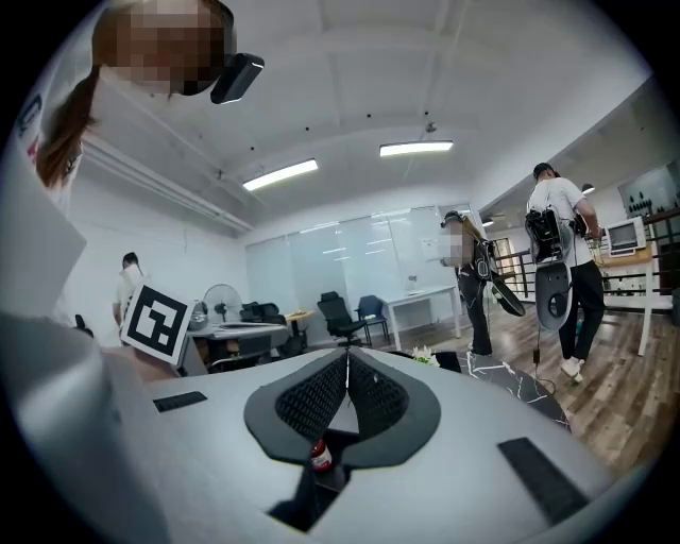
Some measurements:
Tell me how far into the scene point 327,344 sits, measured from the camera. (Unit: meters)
2.835 meters
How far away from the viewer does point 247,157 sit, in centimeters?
231.1 centimeters
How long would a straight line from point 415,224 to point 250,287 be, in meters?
3.818 meters
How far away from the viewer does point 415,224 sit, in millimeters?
3078 millimeters
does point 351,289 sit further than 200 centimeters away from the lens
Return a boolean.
True
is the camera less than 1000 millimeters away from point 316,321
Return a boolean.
False
